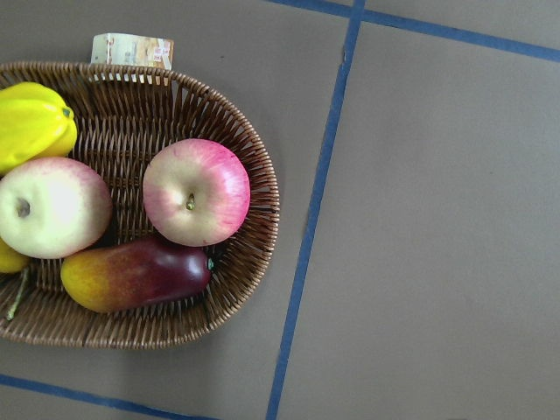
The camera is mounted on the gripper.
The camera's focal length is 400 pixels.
Prompt: What is the true 3D distance from the spot at [317, 325] to the spot at [390, 376]? Roughly is fine.
Response: 85 mm

Prompt: please estimate depth for the spot at [315, 26]
Roughly is fine.
Response: 358 mm

Prompt: Let me check the distance from the spot at [70, 363] to the spot at [315, 26]. Roughly is fine.
Response: 388 mm

Prompt: What's the distance to the spot at [390, 376] from the camera position? Roughly is fine.
Response: 383 mm

Prompt: The spot at [317, 325] or the spot at [158, 258], farther from camera?
Response: the spot at [317, 325]

Prompt: Q: distance between the spot at [158, 258] and the spot at [376, 174]? Roughly is fine.
Response: 202 mm

